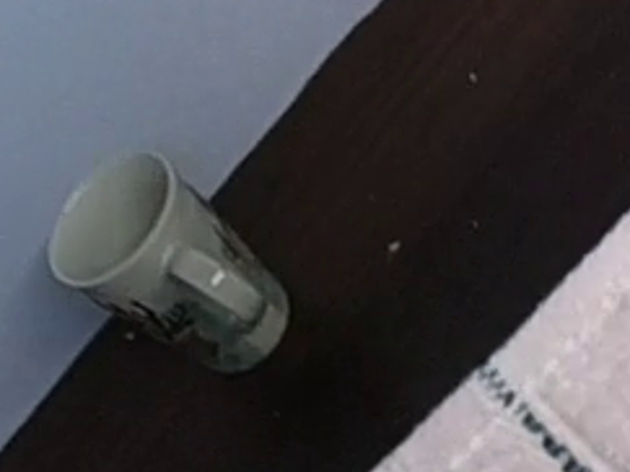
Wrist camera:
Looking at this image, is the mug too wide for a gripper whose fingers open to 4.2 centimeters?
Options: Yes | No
Yes
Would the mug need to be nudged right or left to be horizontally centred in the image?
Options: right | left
right
